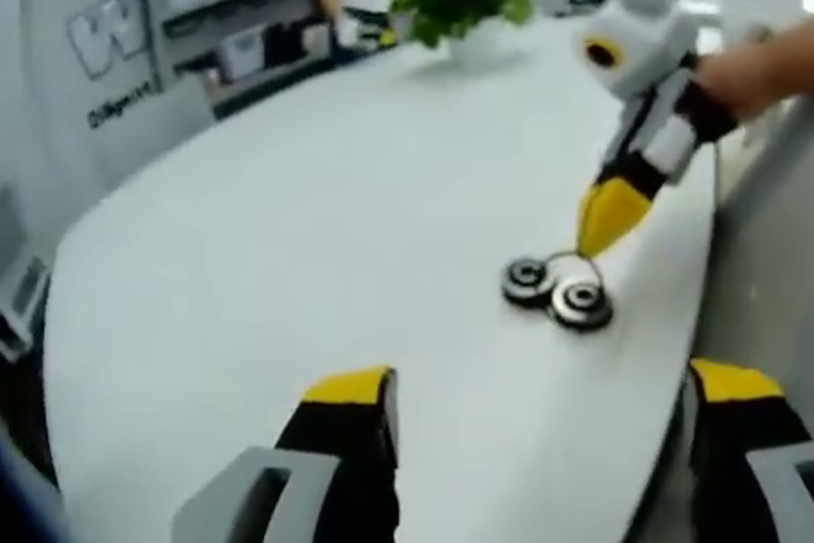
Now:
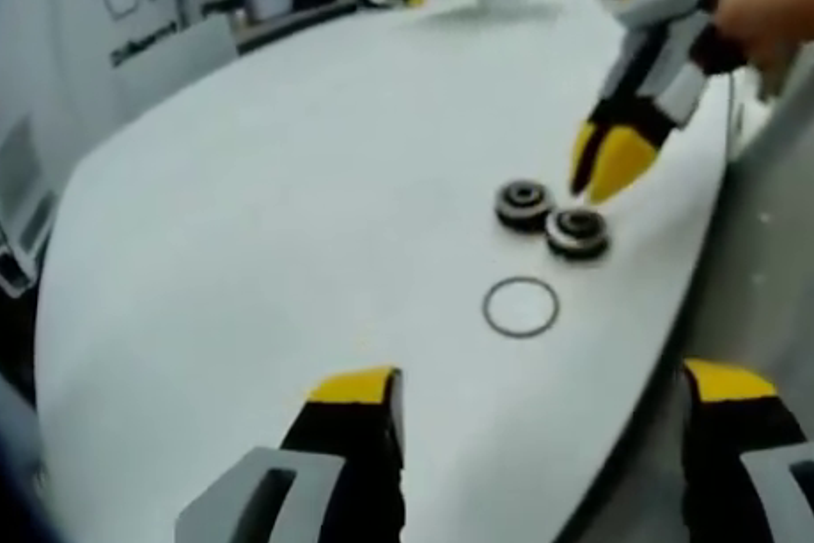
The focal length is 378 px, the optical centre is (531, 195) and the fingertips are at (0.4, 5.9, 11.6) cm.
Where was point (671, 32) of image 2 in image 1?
[658, 92]
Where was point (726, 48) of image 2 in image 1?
[714, 110]
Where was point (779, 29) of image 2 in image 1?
[765, 92]
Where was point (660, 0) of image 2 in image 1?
[648, 65]
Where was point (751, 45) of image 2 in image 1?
[738, 107]
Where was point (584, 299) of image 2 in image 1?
[597, 366]
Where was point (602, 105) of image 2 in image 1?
[604, 171]
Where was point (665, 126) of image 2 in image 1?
[657, 179]
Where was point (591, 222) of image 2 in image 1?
[596, 296]
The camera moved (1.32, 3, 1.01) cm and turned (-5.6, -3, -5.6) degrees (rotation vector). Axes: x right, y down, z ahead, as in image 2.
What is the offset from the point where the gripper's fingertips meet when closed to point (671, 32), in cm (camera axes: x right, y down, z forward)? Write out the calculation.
Match in image 1: (658, 92)
Lens distortion: too large to triangulate
Estimated depth ≈ 20.8 cm
Right of the camera ≈ 8.7 cm
Down from the camera ≈ -10.1 cm
From the fingertips = (right, down, depth) - fingertips = (8.7, -10.1, 20.8) - (0.4, 5.9, 11.6) = (8.3, -16.0, 9.2) cm
Would closing now pinch that exact spot? no
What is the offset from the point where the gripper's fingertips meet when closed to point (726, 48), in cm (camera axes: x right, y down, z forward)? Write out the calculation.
Match in image 1: (714, 110)
Lens distortion: too large to triangulate
Estimated depth ≈ 22.0 cm
Right of the camera ≈ 13.4 cm
Down from the camera ≈ -10.1 cm
From the fingertips = (right, down, depth) - fingertips = (13.4, -10.1, 22.0) - (0.4, 5.9, 11.6) = (13.0, -16.0, 10.4) cm
Would closing now pinch that exact spot? no
